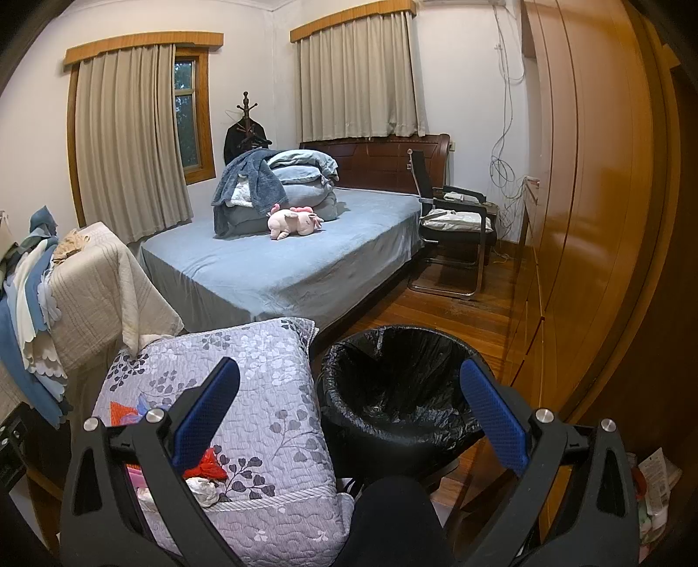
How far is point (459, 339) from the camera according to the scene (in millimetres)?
583

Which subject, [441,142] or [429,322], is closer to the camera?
[429,322]

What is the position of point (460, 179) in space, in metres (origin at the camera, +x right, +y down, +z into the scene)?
(0.995, -0.982, 2.176)

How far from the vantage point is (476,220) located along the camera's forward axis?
1500mm

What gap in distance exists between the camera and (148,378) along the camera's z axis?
0.500 m

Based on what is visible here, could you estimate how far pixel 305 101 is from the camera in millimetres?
2487

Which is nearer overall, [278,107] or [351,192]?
[351,192]

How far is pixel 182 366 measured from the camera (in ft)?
1.812

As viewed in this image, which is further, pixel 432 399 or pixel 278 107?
pixel 278 107

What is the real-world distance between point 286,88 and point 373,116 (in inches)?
51.39

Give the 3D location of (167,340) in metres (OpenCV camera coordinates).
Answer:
(-0.527, 0.154, 0.623)

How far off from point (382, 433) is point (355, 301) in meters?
1.026

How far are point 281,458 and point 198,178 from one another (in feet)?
9.822

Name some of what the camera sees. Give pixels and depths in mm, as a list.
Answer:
- black-lined round bin (392, 384): 638 mm

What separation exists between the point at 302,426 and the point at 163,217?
266.3 cm

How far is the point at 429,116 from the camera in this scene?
2065 mm

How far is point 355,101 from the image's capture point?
7.353 ft

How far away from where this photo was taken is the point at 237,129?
2463mm
